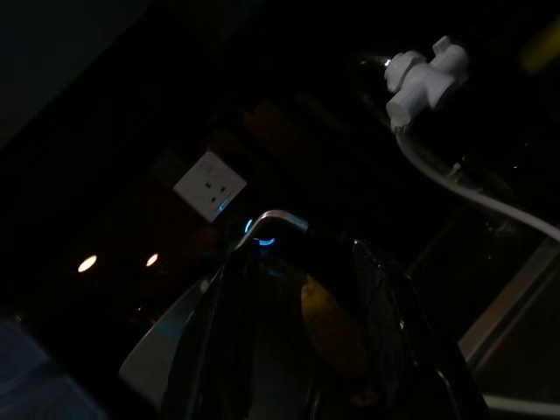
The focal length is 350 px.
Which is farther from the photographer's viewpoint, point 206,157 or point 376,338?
point 206,157

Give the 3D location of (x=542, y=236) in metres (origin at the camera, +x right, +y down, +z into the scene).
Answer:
(0.312, 0.026, 0.422)

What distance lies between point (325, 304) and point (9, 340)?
1.212 feet

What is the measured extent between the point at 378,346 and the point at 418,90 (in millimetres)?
282

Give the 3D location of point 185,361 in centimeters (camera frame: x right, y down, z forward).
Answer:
(-1.9, 2.9, 6.9)

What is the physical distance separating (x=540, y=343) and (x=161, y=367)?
1.283 ft

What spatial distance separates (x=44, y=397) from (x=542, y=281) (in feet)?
1.837

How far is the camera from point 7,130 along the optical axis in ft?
1.652

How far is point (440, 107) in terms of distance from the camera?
0.314 m

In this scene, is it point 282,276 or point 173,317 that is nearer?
point 173,317

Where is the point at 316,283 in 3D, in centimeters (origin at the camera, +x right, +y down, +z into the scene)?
(4.3, 9.1, 46.3)

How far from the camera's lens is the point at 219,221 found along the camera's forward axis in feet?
1.694

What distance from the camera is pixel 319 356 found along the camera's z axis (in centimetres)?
45.7

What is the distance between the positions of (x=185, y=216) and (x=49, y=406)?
270mm

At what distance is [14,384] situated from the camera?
1.131ft

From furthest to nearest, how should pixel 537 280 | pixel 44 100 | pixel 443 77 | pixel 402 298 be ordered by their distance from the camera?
pixel 44 100 > pixel 537 280 > pixel 443 77 > pixel 402 298

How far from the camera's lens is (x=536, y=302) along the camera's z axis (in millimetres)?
391

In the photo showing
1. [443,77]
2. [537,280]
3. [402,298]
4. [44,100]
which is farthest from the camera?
[44,100]

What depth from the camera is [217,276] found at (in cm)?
8.8

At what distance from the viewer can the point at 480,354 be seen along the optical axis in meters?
0.383

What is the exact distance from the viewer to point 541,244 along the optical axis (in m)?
0.414

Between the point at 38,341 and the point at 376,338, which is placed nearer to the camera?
the point at 376,338

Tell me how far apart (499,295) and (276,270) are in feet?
0.887
